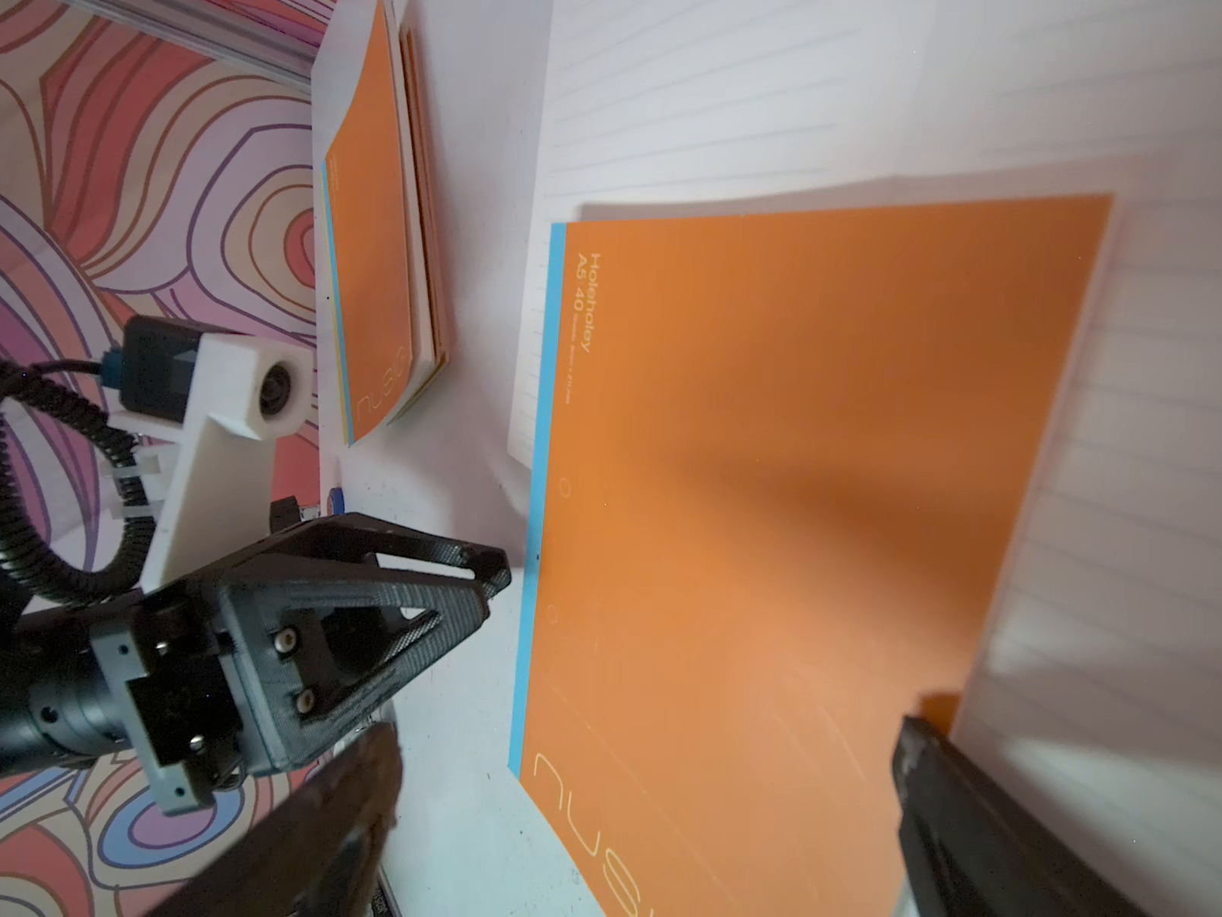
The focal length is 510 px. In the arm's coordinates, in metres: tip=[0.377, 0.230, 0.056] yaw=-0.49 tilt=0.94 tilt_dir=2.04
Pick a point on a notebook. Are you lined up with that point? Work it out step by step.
Notebook: at (1183, 708)
Spot straight below the gripper: (787, 689)
Gap right in the image ≈ 0.066 m
Gap up in the image ≈ 0.016 m, ignoring height (the point only appears below the landing spot because of the viewpoint)
Image right, in the arm's axes = (cos(yaw), sin(yaw)) = (cos(-0.49), sin(-0.49)) = (0.882, -0.471)
Image up, in the arm's axes = (-sin(yaw), cos(yaw)) = (0.471, 0.882)
Move = gap right · image right + gap up · image up = 0.066 · (0.882, -0.471) + 0.016 · (0.471, 0.882) = (0.066, -0.017) m
New position = tip + move = (0.377, 0.230) + (0.066, -0.017) = (0.443, 0.213) m
Length of the move = √(0.066² + (-0.017)²) = 0.068 m
Lined up (within 0.02 m)? 0.068 ≥ 0.02, so no
